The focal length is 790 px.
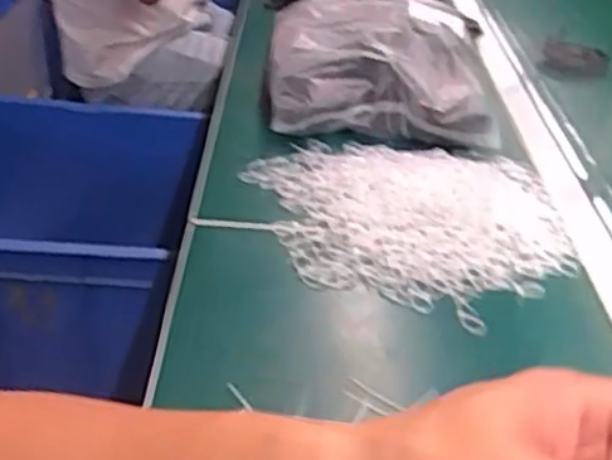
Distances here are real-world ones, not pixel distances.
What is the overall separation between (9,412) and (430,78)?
0.638 metres

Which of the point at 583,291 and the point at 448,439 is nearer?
the point at 448,439

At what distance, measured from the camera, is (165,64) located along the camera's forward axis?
1.340 m

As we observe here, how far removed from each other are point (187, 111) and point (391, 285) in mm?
706

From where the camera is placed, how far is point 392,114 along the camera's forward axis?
33.54 inches

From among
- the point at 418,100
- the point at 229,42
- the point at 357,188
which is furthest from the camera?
the point at 229,42

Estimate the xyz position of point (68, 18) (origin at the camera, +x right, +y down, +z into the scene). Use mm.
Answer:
(-396, -352, 1348)

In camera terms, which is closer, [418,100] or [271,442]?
[271,442]

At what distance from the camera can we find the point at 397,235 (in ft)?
2.235

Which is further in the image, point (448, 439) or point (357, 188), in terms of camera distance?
point (357, 188)

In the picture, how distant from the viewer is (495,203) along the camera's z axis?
0.742 metres

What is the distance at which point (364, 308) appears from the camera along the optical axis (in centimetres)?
61.4

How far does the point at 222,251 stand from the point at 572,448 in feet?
1.375

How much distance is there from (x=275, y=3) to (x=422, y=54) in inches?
15.59

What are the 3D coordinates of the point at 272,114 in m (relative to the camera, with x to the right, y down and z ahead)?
(-0.035, -0.121, 0.840)

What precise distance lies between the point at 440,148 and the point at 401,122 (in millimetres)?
51

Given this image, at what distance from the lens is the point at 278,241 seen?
67.9 cm

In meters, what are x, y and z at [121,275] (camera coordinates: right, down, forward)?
(-0.219, 0.054, 0.942)

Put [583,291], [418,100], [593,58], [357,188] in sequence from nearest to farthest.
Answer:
1. [583,291]
2. [357,188]
3. [418,100]
4. [593,58]

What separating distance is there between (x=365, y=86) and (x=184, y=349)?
36.8 centimetres

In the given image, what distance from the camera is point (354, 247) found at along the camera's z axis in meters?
0.670

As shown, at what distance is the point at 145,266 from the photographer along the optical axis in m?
0.936

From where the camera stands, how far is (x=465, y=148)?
0.837 meters
